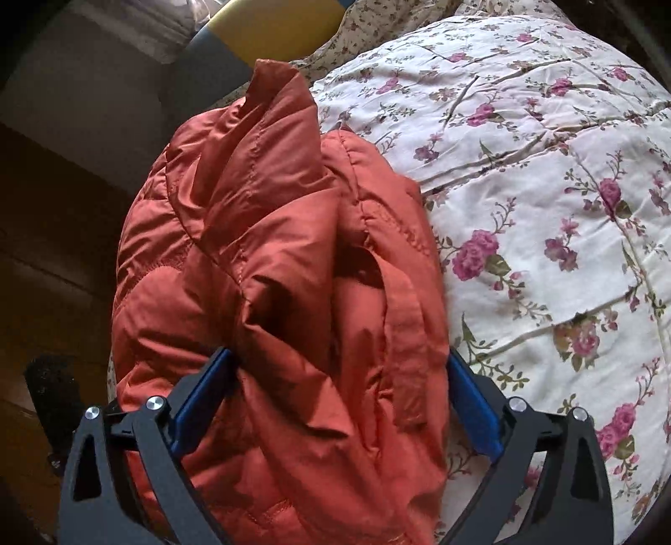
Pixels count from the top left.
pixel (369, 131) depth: 199 mm
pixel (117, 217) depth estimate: 1245 mm
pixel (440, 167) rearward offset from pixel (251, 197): 45 mm
